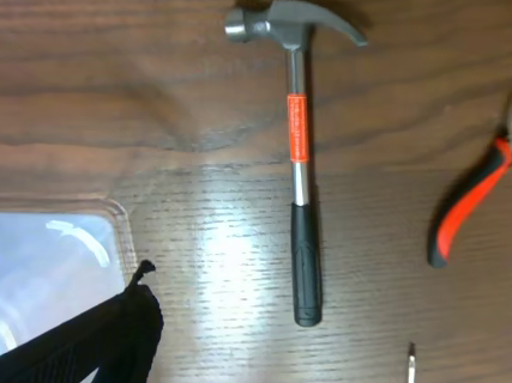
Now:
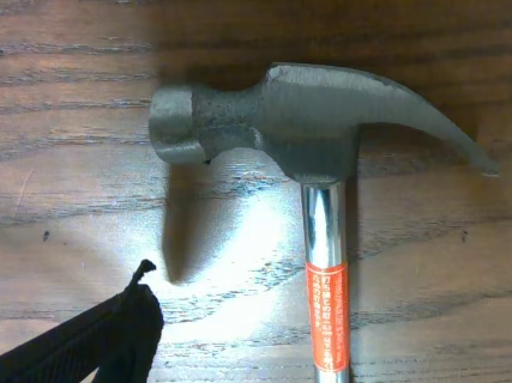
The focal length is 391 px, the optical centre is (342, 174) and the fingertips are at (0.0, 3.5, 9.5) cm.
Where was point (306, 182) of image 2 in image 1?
[287, 49]
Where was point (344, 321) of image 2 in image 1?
[306, 132]
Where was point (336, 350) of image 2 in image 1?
[301, 147]
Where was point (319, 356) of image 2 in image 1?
[293, 152]
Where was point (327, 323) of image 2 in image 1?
[297, 129]
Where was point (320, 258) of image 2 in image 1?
[293, 89]
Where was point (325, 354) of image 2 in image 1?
[296, 149]
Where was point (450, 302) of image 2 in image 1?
[362, 136]
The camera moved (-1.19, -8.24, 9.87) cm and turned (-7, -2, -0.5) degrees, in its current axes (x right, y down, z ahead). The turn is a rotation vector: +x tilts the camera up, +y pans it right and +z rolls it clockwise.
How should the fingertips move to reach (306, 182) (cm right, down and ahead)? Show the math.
In image 1: (287, 49)
Lens distortion: small
Without the rotation = (287, 49) rotated by (7, 2, 0.5) degrees = (300, -6)
Parallax in y = -6 − 182 = -188 px
Pixels from centre = -6 − 174 = -180 px
Depth = (focal length × move down − pixels from centre × move ahead) / parallax = (391 × (-8.24) − (-180) × 9.87) / (-188) = (-3221.84 − (-1776.6)) / (-188) = -1445.24 / (-188) = 7.7 cm
Right of the camera = (x − centre x) × depth / focal length = (306 − 342) × 7.7 / 391 = -0.7 cm
Down from the camera = (y − centre y) × depth / focal length = (182 − 174) × 7.7 / 391 = 0.2 cm
Offset = (right, down, depth) − fingertips = (-0.7, 0.2, 7.7) − (0.0, 3.5, 9.5) = (-0.7, -3.3, -1.8) cm
Between the fingers? no
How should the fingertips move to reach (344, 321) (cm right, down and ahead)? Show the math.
In image 1: (306, 132)
Lens distortion: small
Without the rotation = (306, 132) rotated by (7, 2, 0.5) degrees = (320, 83)
Parallax in y = 83 − 321 = -238 px
Pixels from centre = 83 − 174 = -91 px
Depth = (focal length × move down − pixels from centre × move ahead) / parallax = (391 × (-8.24) − (-91) × 9.87) / (-238) = (-3221.84 − (-898.17)) / (-238) = -2323.67 / (-238) = 9.8 cm
Right of the camera = (x − centre x) × depth / focal length = (344 − 342) × 9.8 / 391 = 0.1 cm
Down from the camera = (y − centre y) × depth / focal length = (321 − 174) × 9.8 / 391 = 3.7 cm
Offset = (right, down, depth) − fingertips = (0.1, 3.7, 9.8) − (0.0, 3.5, 9.5) = (0.1, 0.2, 0.3) cm
Between the fingers? yes
